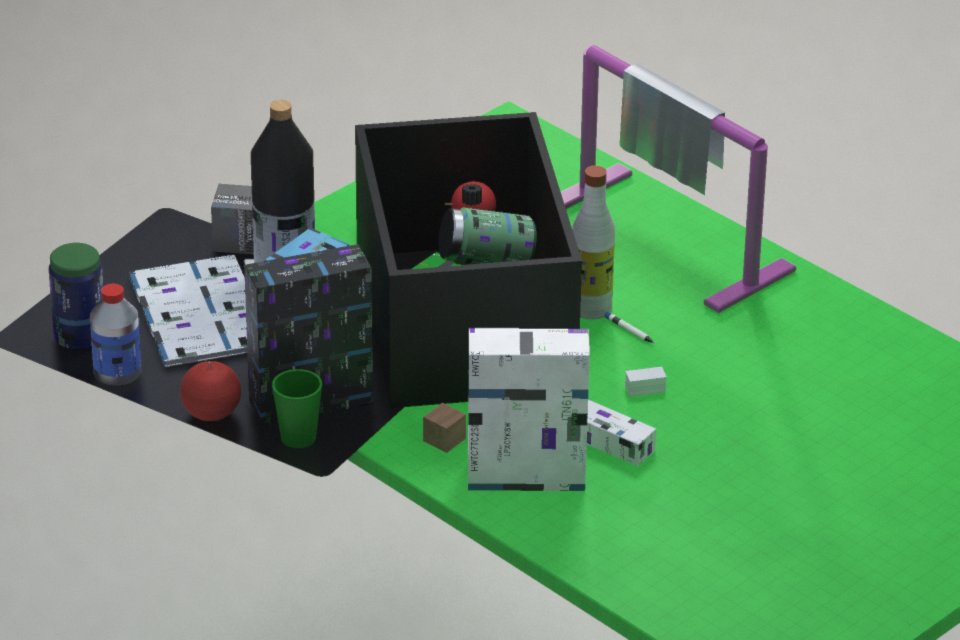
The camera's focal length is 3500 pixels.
Q: distance between the gear at (472, 194) and the jar at (74, 293)?
A: 0.57 metres B: 3.74 metres C: 2.00 metres D: 1.07 metres
A
Please report the distance between the lens and the surface at (341, 377).
A: 2.61 metres B: 4.75 metres
B
Camera distance of the surface at (326, 348)?
A: 4.72 metres B: 13.30 metres C: 7.92 metres
A
Give me the range from the camera to the box at (310, 326).
A: 2.56 metres B: 4.69 metres
B
How long would a straight line from the surface at (326, 348) to the surface at (682, 70) be?
A: 2.68 metres B: 4.52 metres C: 7.63 metres D: 1.59 metres
A
How far back from the lens is the gear at (472, 194)?
A: 2.50 metres B: 1.27 metres C: 4.92 metres D: 9.67 metres
C
Distance from the surface at (233, 310) to the surface at (592, 239)?
A: 0.91 metres B: 0.52 metres
B
